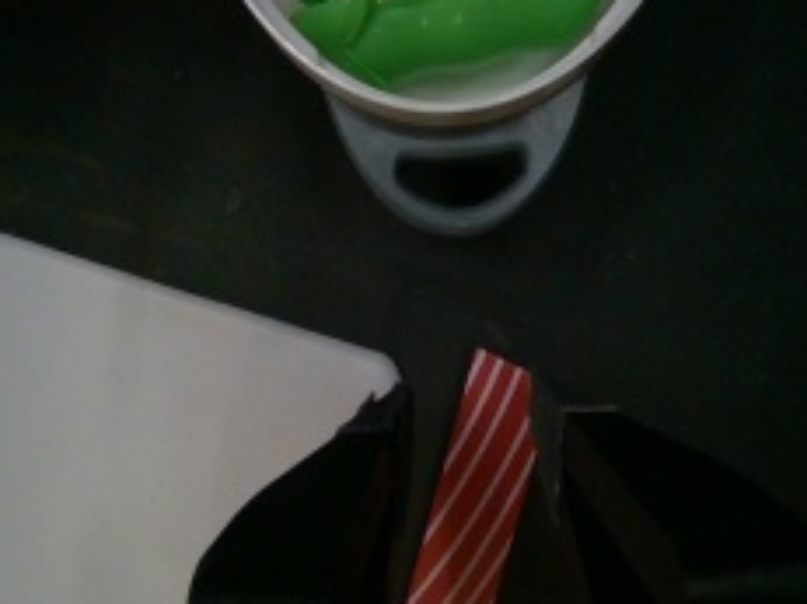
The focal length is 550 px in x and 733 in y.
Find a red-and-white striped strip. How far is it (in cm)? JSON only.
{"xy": [462, 539], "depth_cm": 16.3}
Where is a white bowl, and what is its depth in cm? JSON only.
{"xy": [445, 144], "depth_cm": 12.1}
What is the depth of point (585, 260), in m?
0.17
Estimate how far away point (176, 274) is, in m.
0.17
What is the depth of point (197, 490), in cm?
17.0
